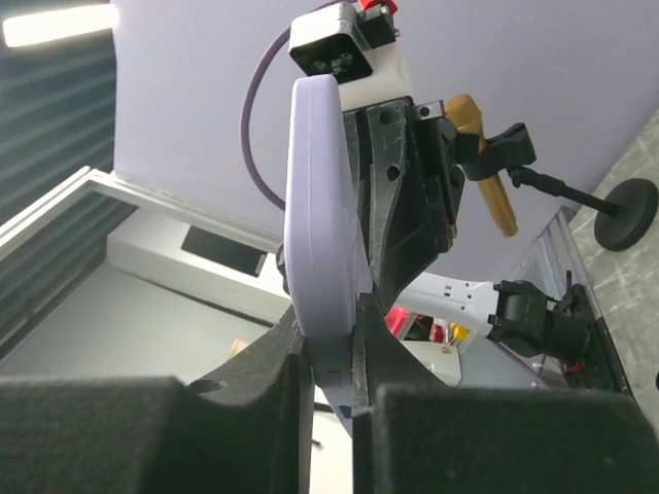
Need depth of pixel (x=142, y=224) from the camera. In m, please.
About 3.70 meters from the camera.

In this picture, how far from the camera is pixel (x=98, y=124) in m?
About 2.94 meters from the camera.

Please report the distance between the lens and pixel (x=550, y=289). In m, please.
It's roughly 0.75 meters from the lens.

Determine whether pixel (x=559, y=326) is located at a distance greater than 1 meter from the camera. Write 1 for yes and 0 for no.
0

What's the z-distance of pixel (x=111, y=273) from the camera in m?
I'd estimate 3.65 meters.

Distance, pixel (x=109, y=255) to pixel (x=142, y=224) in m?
~0.35 meters

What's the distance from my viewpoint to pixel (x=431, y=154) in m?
Depth: 0.28 meters.

